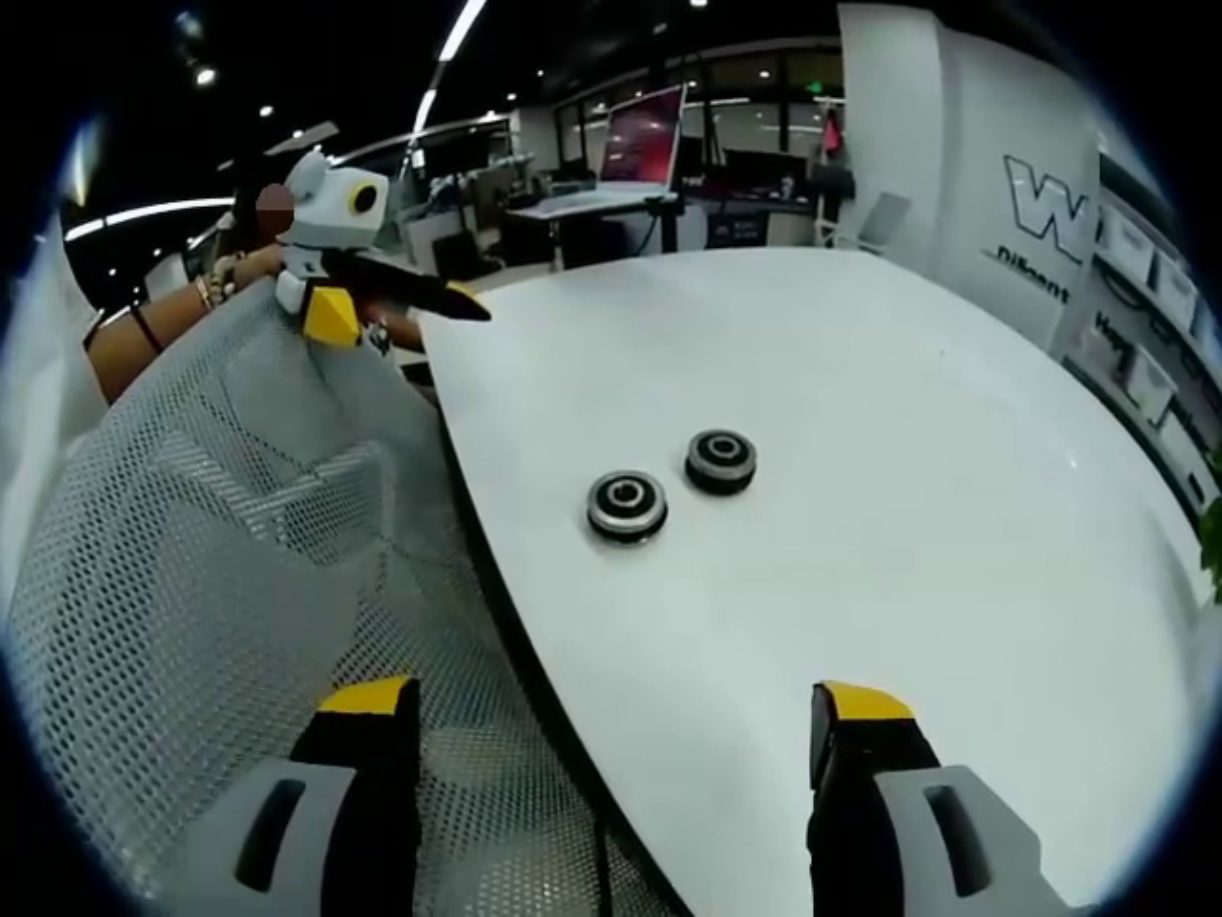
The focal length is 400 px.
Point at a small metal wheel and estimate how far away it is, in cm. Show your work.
Location: (625, 505)
Edges: (589, 507), (665, 507)
Span in the image = 665 − 589 = 76 px
Physical span ≈ 4.0 cm
Depth = focal length × physical span / span in the image = 400 × 4.0 / 76 = 21.1 cm
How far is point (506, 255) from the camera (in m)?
3.309
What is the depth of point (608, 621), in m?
0.184
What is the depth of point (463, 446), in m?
0.282
